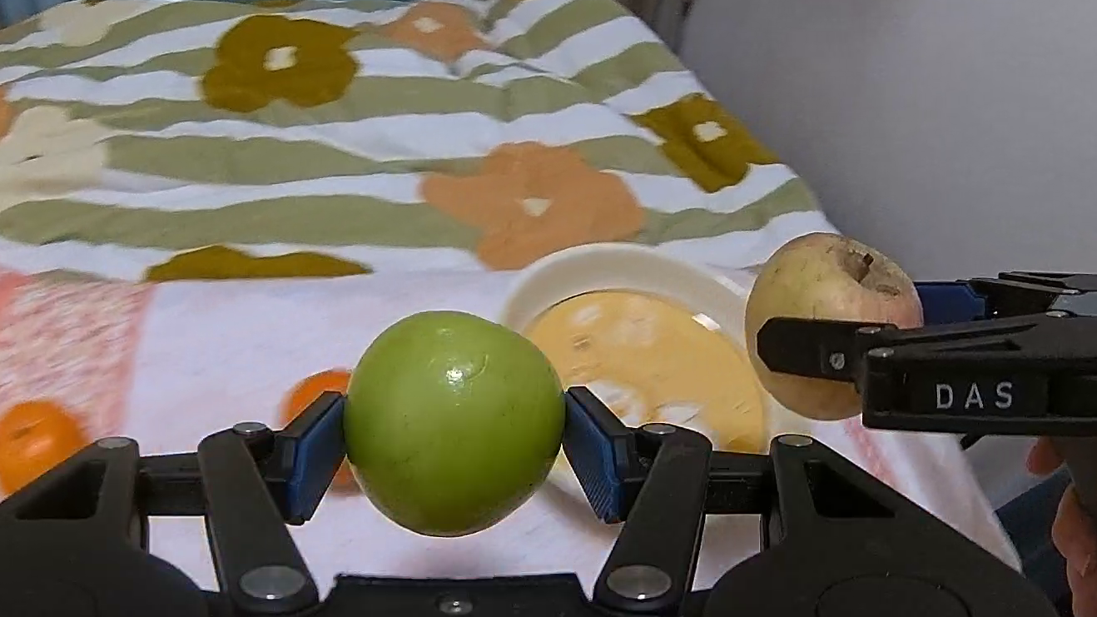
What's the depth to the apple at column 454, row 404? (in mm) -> Maybe 127 mm.
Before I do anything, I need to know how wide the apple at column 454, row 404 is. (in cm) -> Probably around 4.9 cm.
